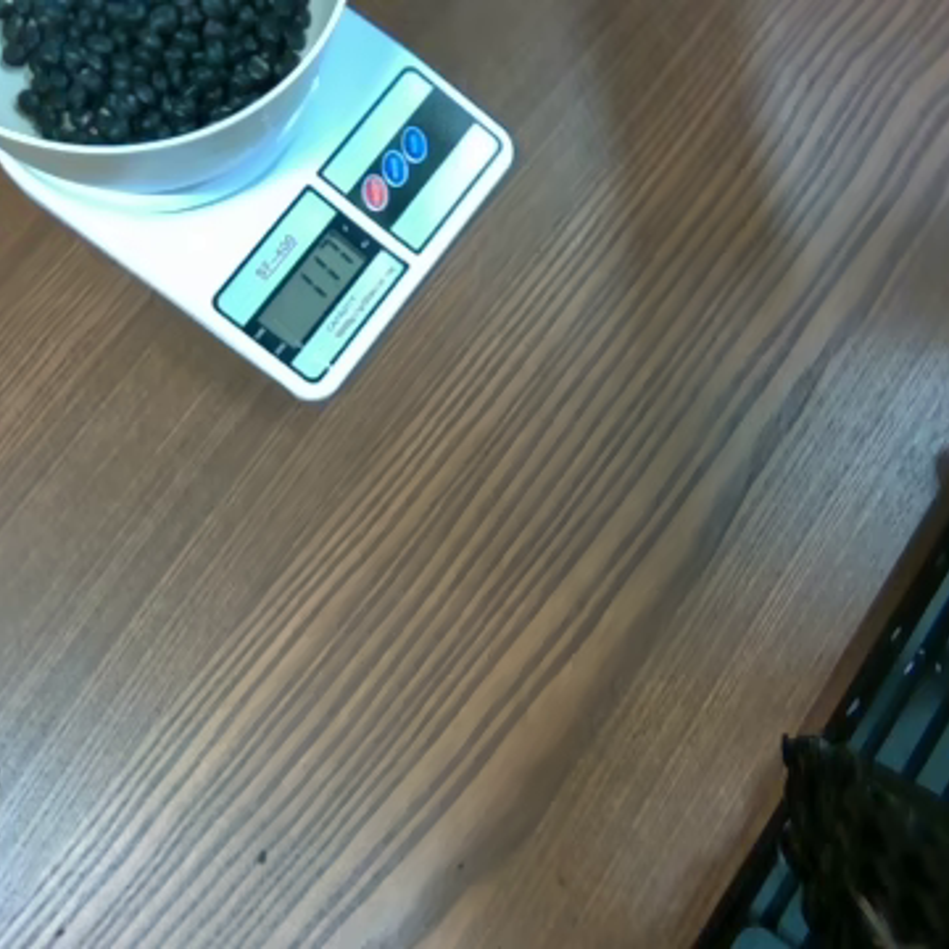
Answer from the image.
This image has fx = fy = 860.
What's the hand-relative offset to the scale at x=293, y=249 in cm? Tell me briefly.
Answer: 4.7 centimeters to the left, 0.1 centimeters up and 29.1 centimeters forward to reach the scale at x=293, y=249.
